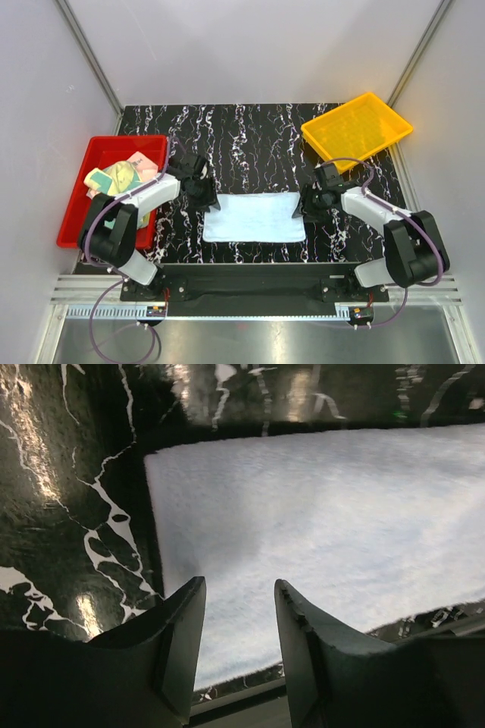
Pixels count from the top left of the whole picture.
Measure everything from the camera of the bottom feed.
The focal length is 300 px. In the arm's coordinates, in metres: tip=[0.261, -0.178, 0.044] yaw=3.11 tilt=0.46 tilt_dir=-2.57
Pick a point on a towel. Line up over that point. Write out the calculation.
Towel: pixel (326, 523)
Going straight down, the gripper lands at: (223, 558)
Error right in the picture ≈ 0.067 m
Error up in the picture ≈ 0.010 m
Picture right, in the arm's axes = (cos(yaw), sin(yaw)) = (cos(3.11), sin(3.11)) = (-1.000, 0.032)
Picture up, in the arm's axes = (-sin(yaw), cos(yaw)) = (-0.032, -1.000)
Move = error right × picture right + error up × picture up = 0.067 × (-1.000, 0.032) + 0.010 × (-0.032, -1.000) = (-0.067, -0.008) m
Goal = tip + move = (0.261, -0.178) + (-0.067, -0.008) = (0.194, -0.186) m
Length of the move = √((-0.067)² + (-0.008)²) = 0.067 m
Lined up before moving (within 0.02 m)? 0.067 ≥ 0.02, so no
